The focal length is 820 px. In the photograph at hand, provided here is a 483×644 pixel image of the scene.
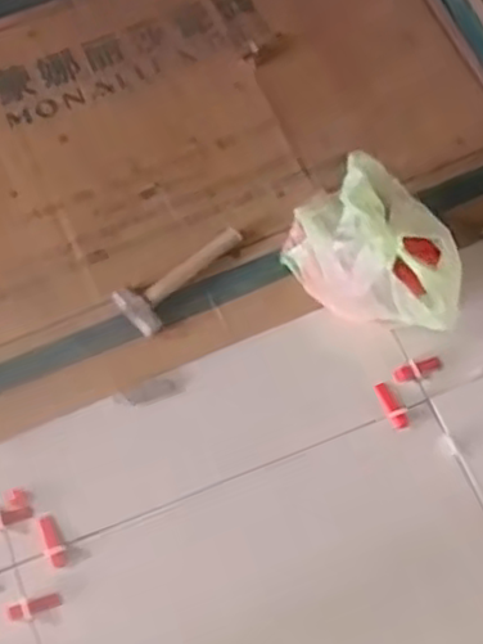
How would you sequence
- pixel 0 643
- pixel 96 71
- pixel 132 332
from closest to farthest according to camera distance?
1. pixel 0 643
2. pixel 132 332
3. pixel 96 71

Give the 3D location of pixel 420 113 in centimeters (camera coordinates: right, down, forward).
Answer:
(34.8, -40.9, 162.6)

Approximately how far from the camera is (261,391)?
1442mm

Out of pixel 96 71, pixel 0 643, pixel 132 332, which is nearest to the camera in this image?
pixel 0 643

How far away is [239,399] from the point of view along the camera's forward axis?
56.48 inches

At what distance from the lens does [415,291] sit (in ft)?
4.580

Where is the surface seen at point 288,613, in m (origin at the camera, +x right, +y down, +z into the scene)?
(0.074, 0.472, 1.379)

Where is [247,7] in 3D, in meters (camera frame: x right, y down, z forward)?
(0.011, -0.647, 1.668)

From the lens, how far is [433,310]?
1.376m

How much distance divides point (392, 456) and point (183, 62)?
0.871 meters

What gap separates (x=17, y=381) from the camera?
1411 millimetres

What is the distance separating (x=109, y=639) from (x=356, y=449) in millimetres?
503

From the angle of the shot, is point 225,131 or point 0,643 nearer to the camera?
point 0,643

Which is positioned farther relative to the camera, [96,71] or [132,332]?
[96,71]

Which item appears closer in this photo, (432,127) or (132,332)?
(132,332)

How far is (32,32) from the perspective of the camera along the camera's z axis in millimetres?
1607

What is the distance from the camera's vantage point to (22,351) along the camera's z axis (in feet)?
4.693

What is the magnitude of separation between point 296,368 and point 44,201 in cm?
55.9

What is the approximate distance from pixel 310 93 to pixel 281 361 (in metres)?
0.551

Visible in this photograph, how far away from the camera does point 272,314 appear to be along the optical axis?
58.23 inches

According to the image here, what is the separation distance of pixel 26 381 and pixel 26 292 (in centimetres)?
16.4

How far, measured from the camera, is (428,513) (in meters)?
1.392

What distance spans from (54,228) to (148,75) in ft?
1.252
